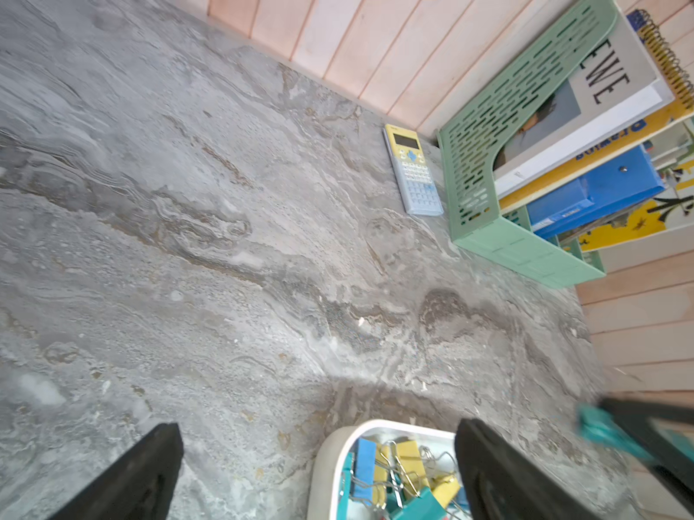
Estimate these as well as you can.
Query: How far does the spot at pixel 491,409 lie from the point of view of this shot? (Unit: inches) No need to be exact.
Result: 17
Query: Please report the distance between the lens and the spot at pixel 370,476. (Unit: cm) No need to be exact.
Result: 28
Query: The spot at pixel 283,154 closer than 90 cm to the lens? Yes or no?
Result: Yes
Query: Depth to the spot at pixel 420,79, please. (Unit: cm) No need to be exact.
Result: 55
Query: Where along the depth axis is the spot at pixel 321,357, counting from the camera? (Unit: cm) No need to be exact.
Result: 33
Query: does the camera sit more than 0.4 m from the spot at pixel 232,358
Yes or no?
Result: No
